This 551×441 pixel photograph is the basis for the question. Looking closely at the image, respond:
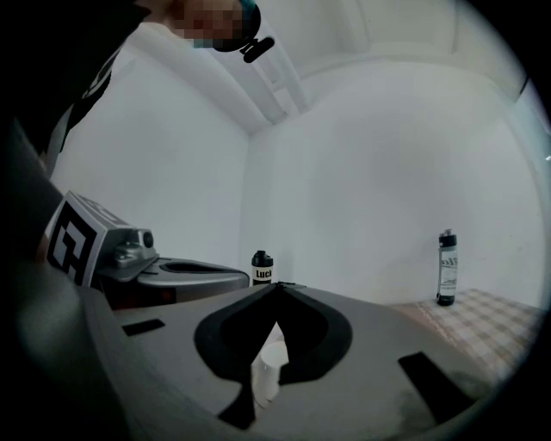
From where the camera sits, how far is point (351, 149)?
53.1 centimetres

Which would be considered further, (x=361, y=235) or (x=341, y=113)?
(x=341, y=113)

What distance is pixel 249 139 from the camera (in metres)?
0.929

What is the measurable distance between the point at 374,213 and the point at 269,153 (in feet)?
2.252

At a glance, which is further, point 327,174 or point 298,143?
point 298,143

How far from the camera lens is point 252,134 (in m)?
0.925

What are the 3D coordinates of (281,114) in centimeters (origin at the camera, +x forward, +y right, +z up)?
(76.3, 3.0, 72.5)

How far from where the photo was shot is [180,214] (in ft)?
1.654

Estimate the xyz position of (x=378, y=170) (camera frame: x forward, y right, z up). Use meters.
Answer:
(0.459, 0.441, 0.207)

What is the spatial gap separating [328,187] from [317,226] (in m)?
0.185

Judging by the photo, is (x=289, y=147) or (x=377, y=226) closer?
(x=377, y=226)

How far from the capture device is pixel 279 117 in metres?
0.782

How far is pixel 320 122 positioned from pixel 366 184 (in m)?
0.464

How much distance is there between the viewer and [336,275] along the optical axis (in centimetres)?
47.9

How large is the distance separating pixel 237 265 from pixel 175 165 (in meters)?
0.637

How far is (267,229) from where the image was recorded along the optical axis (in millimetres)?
689

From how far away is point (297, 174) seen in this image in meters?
0.657

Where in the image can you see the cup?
(268, 369)
